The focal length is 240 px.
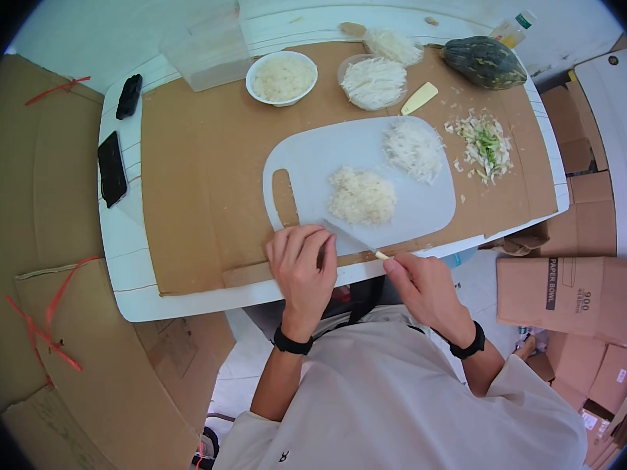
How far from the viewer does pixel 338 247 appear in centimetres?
36.9

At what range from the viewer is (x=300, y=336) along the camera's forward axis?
336 millimetres

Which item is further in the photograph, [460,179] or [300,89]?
[460,179]

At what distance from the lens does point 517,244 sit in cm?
75.1

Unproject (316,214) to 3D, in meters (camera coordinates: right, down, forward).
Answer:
(0.005, -0.031, 0.368)

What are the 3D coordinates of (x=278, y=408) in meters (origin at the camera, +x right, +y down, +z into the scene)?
(-0.060, 0.282, 0.315)

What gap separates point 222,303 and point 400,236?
31.4 cm

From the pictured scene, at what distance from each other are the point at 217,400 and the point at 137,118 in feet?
4.67

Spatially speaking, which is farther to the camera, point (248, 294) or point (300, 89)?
point (248, 294)

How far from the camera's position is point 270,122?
0.36 m

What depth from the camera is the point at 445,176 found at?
14.54 inches

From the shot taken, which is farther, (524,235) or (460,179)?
(524,235)

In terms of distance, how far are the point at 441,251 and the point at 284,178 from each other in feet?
0.97

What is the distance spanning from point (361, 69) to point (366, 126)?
0.335ft

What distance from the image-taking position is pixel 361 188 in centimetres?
34.5

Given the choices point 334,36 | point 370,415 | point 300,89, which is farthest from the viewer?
point 334,36

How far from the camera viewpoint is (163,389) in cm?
39.7

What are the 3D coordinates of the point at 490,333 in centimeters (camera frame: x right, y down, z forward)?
(106.7, 59.3, 107.2)

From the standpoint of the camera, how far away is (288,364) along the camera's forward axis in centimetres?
33.4

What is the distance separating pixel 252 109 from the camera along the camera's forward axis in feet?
1.18

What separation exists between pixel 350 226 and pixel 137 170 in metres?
0.41

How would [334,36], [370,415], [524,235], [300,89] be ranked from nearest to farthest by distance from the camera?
[370,415], [300,89], [334,36], [524,235]

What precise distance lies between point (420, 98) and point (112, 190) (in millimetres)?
624
